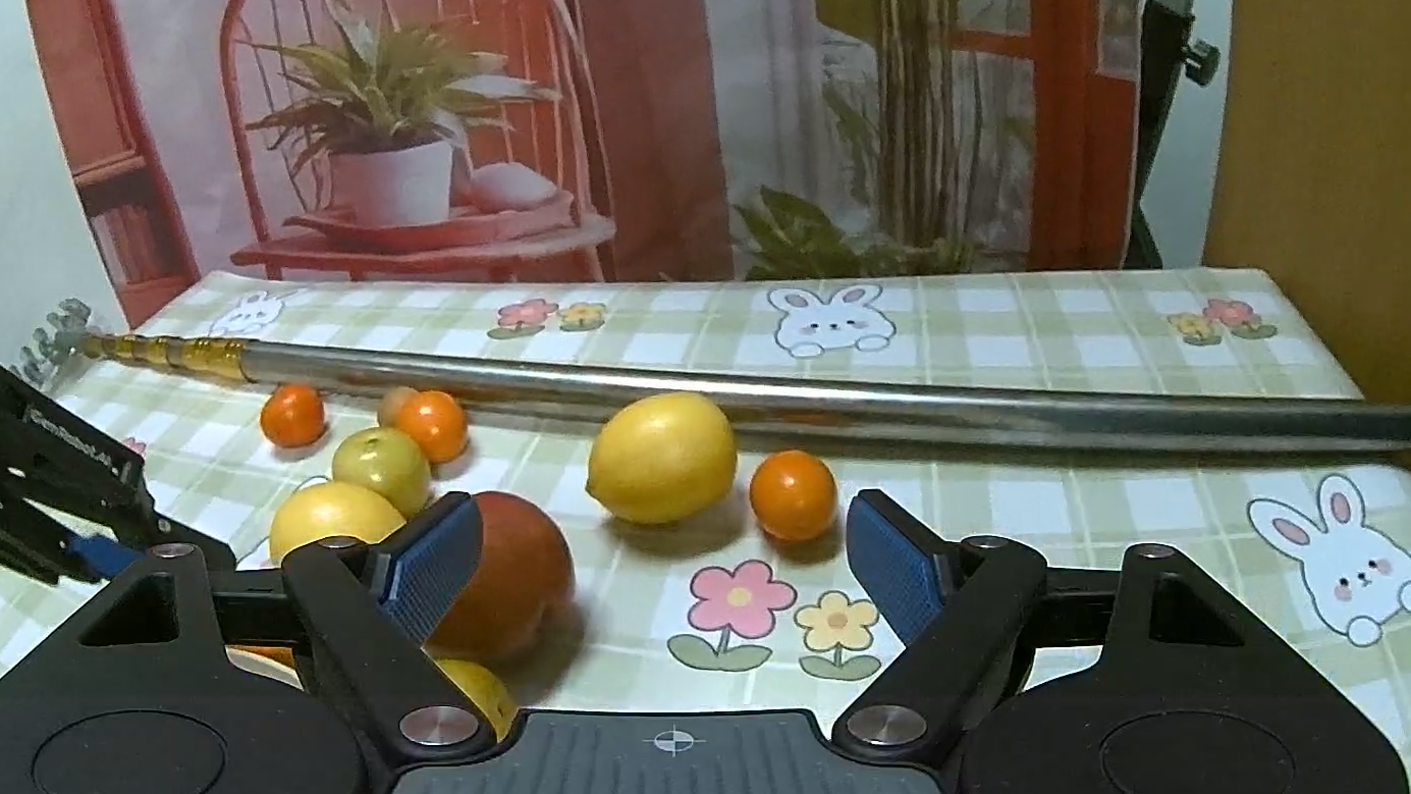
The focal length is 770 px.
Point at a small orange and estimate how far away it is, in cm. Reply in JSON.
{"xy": [793, 487], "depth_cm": 29.7}
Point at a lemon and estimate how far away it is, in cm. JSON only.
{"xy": [662, 460], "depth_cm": 30.4}
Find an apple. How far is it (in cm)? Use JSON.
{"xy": [380, 460], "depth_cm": 32.8}
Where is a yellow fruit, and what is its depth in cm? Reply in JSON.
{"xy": [334, 506], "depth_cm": 28.4}
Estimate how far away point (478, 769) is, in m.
0.052
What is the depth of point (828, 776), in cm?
5.2
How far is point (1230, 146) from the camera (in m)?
0.438
